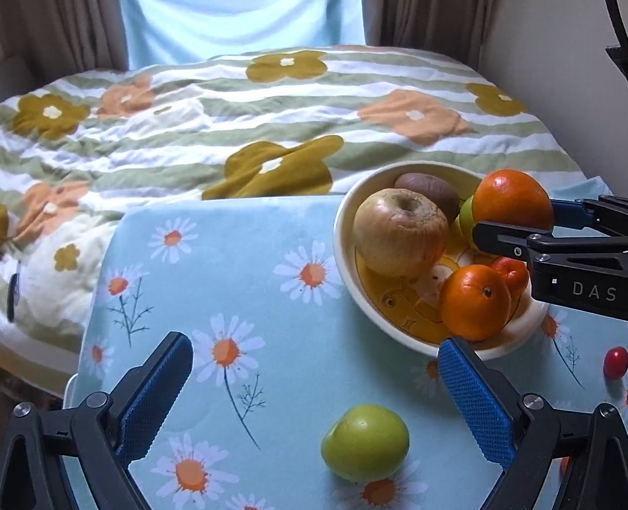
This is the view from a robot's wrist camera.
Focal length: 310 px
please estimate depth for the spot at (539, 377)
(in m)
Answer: 0.194
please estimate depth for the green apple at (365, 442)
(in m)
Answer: 0.143
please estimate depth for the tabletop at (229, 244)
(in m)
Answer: 0.278
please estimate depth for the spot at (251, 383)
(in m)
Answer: 0.208
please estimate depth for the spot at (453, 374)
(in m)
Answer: 0.097
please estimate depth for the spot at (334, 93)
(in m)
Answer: 0.772
